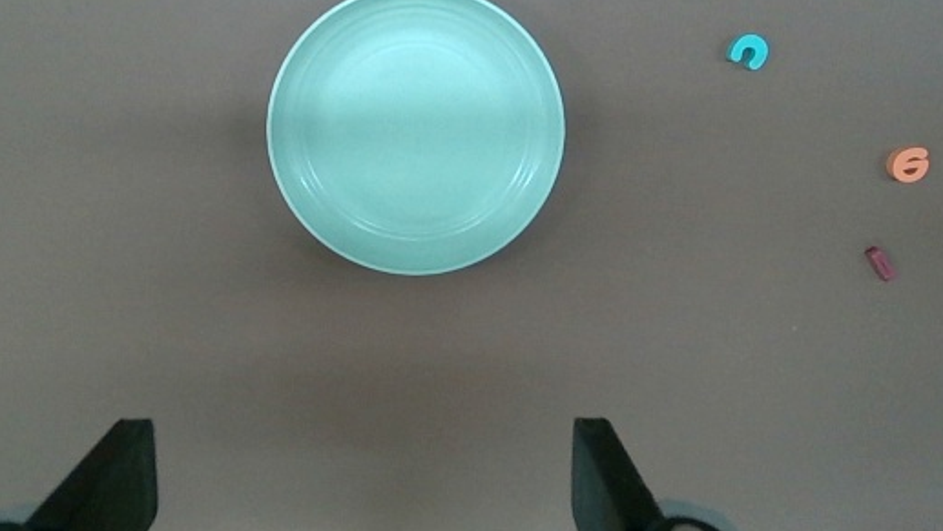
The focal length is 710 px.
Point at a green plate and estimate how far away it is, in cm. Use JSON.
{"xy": [414, 112], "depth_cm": 48.7}
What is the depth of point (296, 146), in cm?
48.2
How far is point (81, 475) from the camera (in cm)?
12.5
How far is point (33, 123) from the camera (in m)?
0.492
